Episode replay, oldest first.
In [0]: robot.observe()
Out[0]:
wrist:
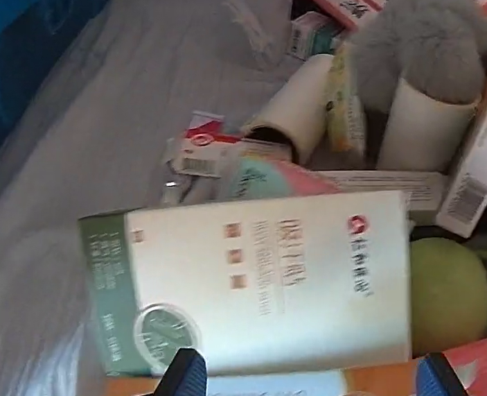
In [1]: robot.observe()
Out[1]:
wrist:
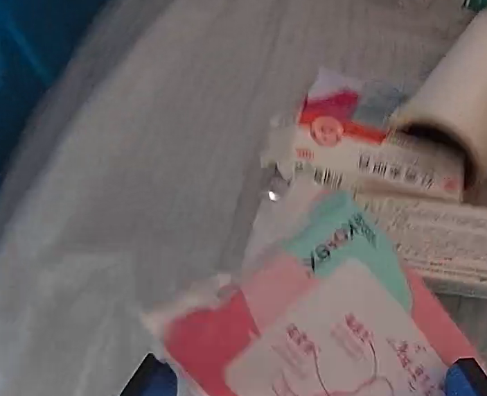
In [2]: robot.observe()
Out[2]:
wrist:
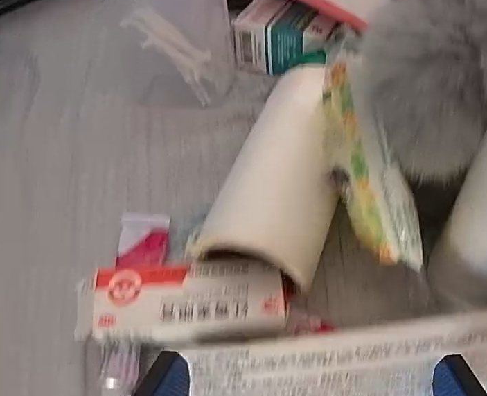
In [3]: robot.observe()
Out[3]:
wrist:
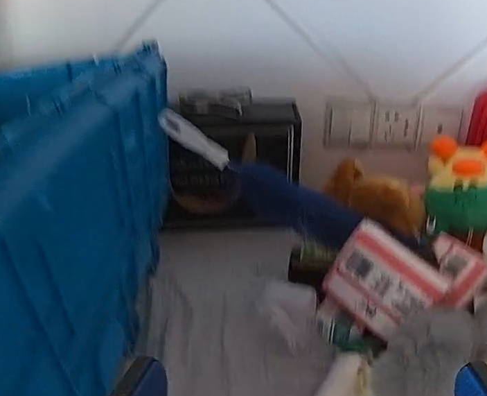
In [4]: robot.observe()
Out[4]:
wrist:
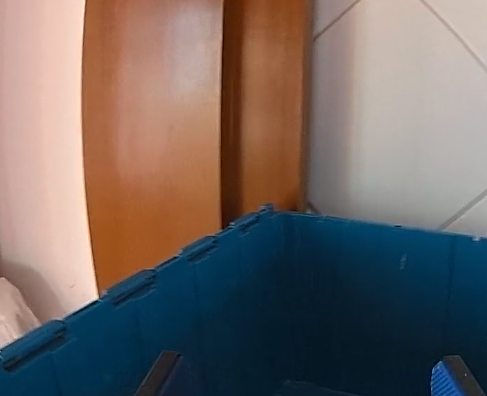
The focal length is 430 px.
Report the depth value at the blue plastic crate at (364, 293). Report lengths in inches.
It's about 22.9 in away.

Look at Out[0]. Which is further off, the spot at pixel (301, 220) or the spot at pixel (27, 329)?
Looks like the spot at pixel (27, 329).

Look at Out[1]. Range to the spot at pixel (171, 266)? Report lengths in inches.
Depth: 6.7 in.

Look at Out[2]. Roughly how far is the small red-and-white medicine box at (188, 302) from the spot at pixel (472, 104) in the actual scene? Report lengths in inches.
Somewhere around 4.3 in.

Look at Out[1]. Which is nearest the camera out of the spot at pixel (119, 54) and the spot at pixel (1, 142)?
The spot at pixel (1, 142) is in front.

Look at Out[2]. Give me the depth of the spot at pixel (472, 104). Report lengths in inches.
3.7 in from the camera.

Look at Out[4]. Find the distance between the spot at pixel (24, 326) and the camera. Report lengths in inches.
Depth: 36.4 in.

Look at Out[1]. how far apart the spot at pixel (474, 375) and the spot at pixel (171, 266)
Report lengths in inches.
That's roughly 4.8 in.

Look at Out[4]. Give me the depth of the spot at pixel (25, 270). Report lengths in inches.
About 45.0 in.

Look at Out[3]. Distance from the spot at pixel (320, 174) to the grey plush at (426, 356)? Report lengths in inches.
About 18.6 in, straight-line.

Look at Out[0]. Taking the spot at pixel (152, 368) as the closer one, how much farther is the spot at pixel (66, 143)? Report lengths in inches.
5.3 in.

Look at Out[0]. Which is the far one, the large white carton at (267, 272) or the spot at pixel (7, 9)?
The spot at pixel (7, 9), it's more distant.

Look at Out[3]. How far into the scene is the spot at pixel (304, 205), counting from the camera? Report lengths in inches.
18.3 in, roughly.

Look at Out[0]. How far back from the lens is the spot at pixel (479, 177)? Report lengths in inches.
It's 6.4 in away.

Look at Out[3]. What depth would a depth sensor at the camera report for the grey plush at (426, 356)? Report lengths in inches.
I'd say 11.1 in.

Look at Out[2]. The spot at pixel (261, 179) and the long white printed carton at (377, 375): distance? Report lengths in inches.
It's about 3.1 in.

